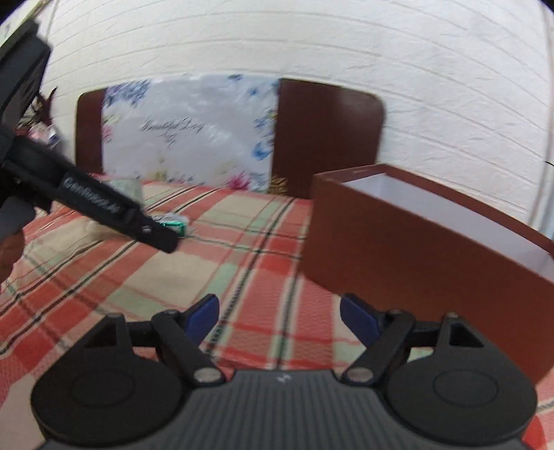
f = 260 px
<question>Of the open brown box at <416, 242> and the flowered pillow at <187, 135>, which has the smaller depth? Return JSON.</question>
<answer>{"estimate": "open brown box"}</answer>
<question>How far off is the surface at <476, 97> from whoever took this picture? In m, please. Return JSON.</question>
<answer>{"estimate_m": 0.371}</answer>
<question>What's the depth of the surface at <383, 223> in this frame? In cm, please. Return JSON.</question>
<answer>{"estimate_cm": 18.4}</answer>
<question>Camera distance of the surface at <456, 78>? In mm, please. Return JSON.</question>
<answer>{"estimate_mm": 367}</answer>
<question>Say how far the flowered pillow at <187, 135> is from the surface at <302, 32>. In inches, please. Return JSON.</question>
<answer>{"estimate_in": 12.8}</answer>
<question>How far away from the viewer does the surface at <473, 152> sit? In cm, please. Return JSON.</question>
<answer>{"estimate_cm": 42.3}</answer>
